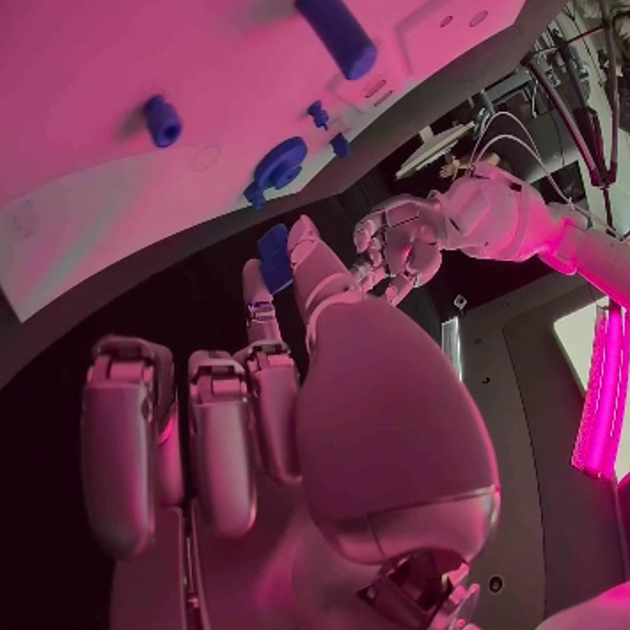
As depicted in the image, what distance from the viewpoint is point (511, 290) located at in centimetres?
259.5

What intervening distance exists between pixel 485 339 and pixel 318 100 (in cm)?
292.7

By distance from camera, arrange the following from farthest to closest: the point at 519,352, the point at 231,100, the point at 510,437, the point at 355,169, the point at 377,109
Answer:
the point at 519,352
the point at 510,437
the point at 355,169
the point at 377,109
the point at 231,100

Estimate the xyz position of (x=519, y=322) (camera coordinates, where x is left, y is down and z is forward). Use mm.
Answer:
(-2283, 39, 2126)

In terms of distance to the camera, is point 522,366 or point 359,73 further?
point 522,366

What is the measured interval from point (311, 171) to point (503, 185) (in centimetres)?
27.5

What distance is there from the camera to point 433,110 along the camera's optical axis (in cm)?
42.8

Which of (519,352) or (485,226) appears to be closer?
(485,226)

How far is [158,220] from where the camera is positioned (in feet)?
0.563

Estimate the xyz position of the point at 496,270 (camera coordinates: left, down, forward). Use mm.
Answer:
(-2355, -485, 2607)

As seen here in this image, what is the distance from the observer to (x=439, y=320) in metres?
3.024

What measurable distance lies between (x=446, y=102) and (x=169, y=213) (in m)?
0.565

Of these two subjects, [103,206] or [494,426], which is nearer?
[103,206]

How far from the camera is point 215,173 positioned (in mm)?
177

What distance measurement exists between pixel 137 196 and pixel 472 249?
38.0 cm

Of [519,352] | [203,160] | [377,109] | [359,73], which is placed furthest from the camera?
[519,352]

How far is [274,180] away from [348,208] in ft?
4.681

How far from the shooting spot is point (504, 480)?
116.2 cm

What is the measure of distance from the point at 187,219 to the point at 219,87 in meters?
0.139

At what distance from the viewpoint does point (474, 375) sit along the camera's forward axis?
81.27 inches

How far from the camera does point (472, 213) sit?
0.260m

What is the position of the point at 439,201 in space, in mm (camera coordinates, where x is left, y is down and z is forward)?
(-170, -126, 293)

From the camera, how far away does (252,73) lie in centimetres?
10.0
